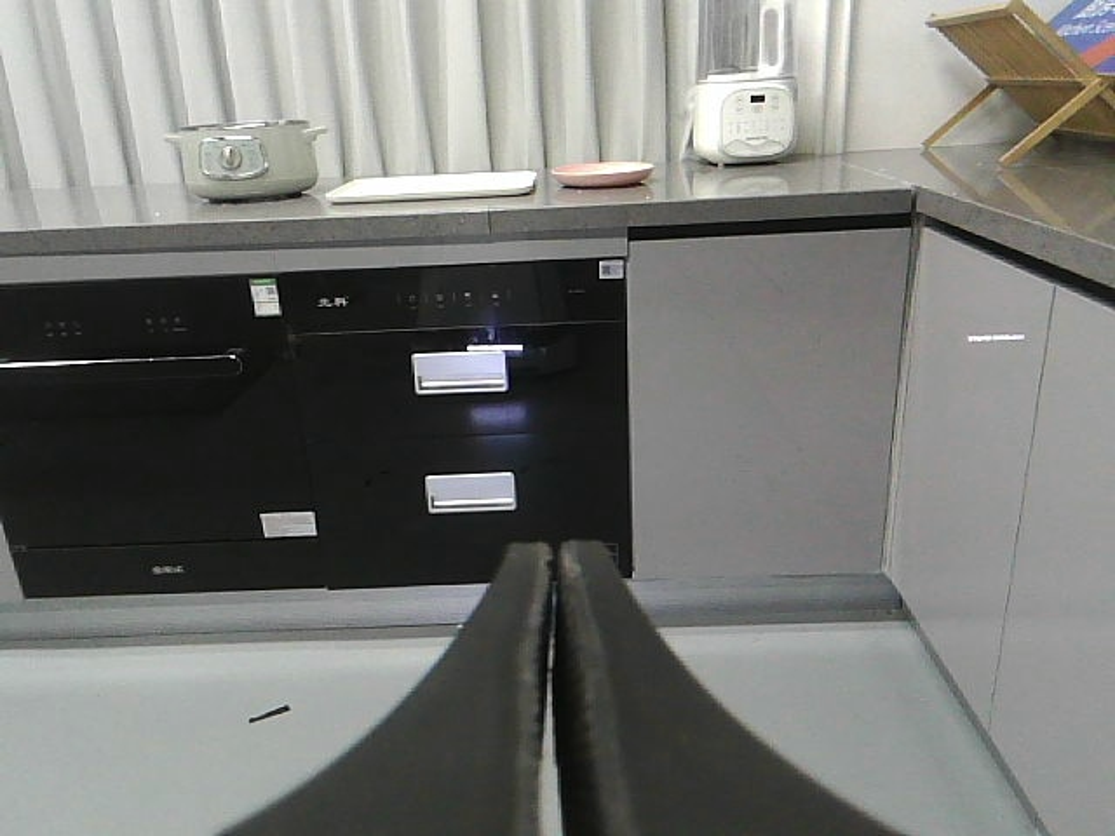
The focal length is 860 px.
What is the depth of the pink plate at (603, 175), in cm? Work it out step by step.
Real size ≈ 17.9 cm
Endpoints: (553, 175), (648, 175)
Size in the image = 648 − 553 = 95 px
Depth = focal length × real size / size in the image = 860 × 17.9 / 95 = 162.0 cm
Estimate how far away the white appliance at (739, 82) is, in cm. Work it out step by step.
Real size ≈ 19.0 cm
Endpoints: (699, 82), (795, 82)
Size in the image = 795 − 699 = 96 px
Depth = focal length × real size / size in the image = 860 × 19.0 / 96 = 170.2 cm
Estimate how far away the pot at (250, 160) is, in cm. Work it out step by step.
Real size ≈ 23.8 cm
Endpoints: (182, 165), (314, 156)
Size in the image = √((314 − 182)² + (165 − 156)²) = 132 px
Depth = focal length × real size / size in the image = 860 × 23.8 / 132 = 155.1 cm
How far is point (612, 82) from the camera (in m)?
1.954
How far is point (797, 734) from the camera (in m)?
1.396
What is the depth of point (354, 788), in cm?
6.3
